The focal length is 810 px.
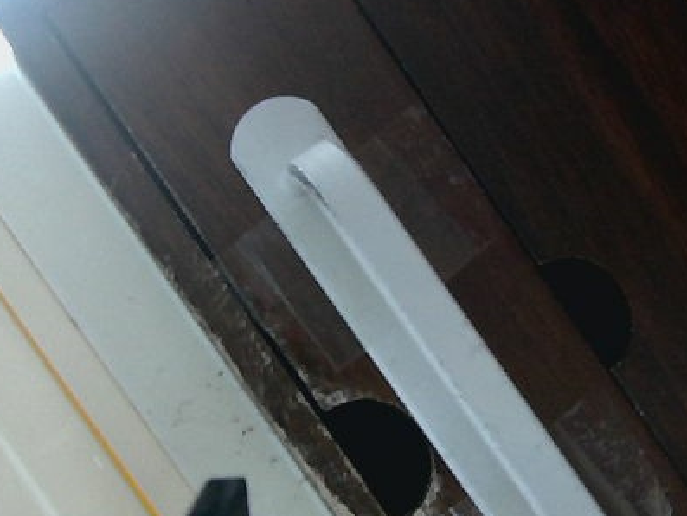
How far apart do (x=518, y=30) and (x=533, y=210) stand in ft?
0.190

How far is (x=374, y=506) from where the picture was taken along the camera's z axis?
9.12 inches

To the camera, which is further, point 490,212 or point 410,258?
point 490,212

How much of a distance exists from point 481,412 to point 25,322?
0.130 m

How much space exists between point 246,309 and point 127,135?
0.060 meters

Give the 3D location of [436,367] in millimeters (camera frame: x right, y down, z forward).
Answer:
(24, 28, 206)

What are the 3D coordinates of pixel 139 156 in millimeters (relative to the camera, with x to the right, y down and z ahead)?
(-58, -29, 240)

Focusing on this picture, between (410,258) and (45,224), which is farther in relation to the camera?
(45,224)

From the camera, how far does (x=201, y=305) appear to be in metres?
0.235

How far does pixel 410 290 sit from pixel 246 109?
0.078 meters

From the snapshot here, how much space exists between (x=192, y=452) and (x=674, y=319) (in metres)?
0.152

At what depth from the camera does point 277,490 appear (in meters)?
0.236

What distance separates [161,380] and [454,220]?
3.83 inches

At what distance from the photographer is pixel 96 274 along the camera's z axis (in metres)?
0.239

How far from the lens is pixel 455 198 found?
247 mm

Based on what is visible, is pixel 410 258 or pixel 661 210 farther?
pixel 661 210

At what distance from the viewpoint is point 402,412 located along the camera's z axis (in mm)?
236

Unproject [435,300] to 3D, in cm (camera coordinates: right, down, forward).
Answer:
(2.4, 1.1, 20.7)

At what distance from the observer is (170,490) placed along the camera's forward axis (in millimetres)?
234

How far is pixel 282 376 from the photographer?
234 millimetres

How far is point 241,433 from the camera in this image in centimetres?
23.7
